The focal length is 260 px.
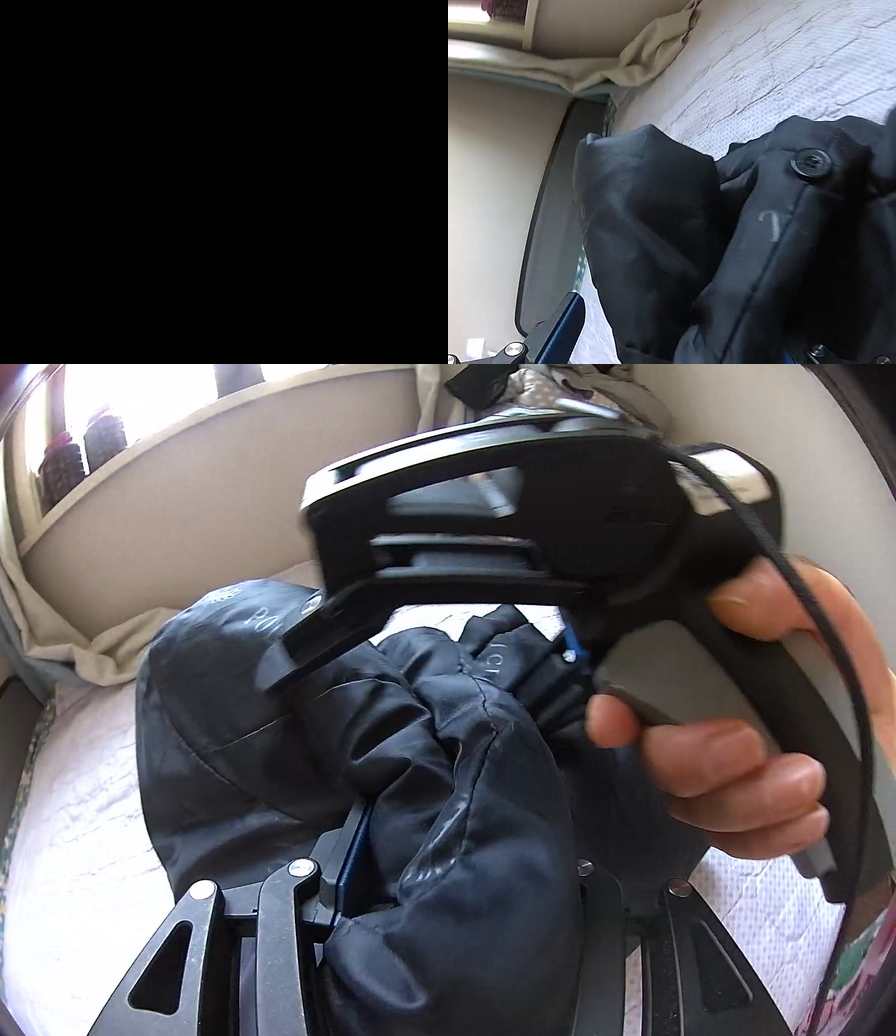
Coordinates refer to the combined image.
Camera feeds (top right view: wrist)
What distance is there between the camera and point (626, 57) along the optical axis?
819mm

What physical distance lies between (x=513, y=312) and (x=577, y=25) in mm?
1169

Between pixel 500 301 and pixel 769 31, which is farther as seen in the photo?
pixel 500 301

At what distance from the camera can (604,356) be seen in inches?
19.37

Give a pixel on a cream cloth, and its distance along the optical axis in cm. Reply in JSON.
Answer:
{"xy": [648, 50], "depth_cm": 75.6}

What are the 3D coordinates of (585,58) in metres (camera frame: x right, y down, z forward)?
(-0.329, -0.504, 0.900)

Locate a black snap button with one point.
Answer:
(813, 164)

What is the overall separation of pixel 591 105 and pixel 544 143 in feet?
1.003

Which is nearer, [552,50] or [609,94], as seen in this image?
[552,50]

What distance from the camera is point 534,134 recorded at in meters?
1.063

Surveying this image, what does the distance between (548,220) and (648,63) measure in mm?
726

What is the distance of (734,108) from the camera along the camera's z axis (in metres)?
0.360

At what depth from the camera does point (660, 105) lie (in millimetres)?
655

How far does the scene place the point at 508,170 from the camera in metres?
0.975

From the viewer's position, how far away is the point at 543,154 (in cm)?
106.2

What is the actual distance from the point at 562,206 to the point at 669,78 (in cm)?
69.8

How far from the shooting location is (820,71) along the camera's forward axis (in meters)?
0.231

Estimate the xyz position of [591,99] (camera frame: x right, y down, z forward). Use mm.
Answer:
(-392, -426, 1200)

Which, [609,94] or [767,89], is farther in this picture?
[609,94]
